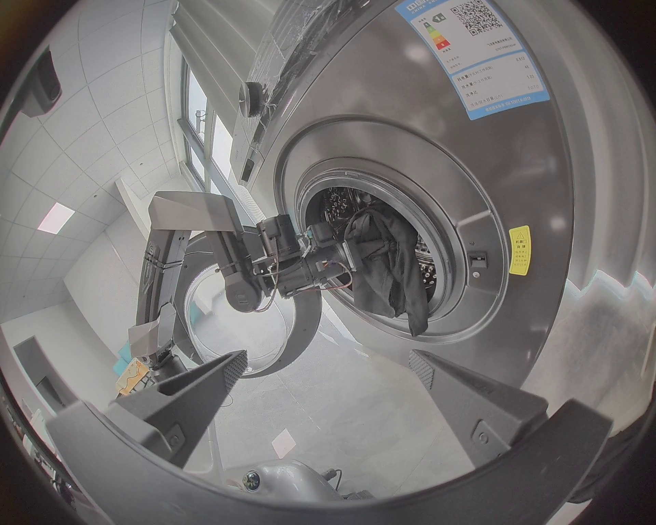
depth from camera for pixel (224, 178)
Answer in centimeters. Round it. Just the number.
227
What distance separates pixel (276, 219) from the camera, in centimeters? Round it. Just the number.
24
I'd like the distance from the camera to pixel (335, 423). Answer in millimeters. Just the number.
471
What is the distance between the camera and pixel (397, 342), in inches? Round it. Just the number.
17
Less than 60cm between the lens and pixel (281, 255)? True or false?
True.
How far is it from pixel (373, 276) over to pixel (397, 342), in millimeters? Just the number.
263
